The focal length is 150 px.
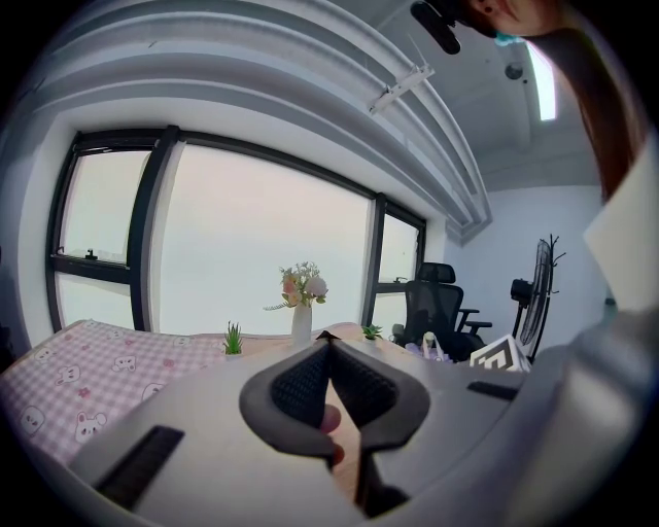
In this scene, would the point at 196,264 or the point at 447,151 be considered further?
the point at 447,151

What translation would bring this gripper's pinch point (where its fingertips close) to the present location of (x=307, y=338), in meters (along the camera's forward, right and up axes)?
(0.424, -0.088, -0.221)

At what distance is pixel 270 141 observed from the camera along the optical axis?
78.3 cm

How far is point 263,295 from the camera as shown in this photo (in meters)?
0.966

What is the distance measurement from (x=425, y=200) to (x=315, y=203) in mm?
1094

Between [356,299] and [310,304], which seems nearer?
[310,304]

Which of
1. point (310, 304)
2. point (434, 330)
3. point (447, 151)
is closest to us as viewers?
point (310, 304)

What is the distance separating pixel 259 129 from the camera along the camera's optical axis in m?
0.667

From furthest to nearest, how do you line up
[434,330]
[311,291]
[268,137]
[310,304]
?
[434,330]
[268,137]
[310,304]
[311,291]

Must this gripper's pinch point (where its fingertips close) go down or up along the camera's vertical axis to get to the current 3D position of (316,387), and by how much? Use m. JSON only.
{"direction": "down", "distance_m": 0.022}

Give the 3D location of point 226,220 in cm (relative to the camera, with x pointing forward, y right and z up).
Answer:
(82.6, -62.5, 25.8)

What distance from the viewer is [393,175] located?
3.470 feet

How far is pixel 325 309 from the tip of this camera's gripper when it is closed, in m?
1.153

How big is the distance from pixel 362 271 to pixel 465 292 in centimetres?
203.7

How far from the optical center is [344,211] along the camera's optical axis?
125.5 cm

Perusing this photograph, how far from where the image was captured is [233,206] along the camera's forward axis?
83.8cm

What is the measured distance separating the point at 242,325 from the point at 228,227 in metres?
0.631

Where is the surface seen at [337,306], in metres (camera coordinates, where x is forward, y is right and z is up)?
(1.275, 0.067, -0.361)

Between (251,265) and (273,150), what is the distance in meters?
0.768

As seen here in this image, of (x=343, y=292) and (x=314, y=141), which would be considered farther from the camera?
(x=343, y=292)

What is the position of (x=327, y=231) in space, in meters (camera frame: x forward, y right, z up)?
(1.187, -0.010, 0.250)

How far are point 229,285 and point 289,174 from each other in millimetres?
853

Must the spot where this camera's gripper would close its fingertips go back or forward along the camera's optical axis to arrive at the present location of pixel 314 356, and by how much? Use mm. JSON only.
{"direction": "back", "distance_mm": 26}

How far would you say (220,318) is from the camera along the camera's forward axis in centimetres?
83.7

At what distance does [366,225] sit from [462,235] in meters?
2.044

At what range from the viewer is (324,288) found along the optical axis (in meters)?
0.511

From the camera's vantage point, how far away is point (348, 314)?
134.8 cm
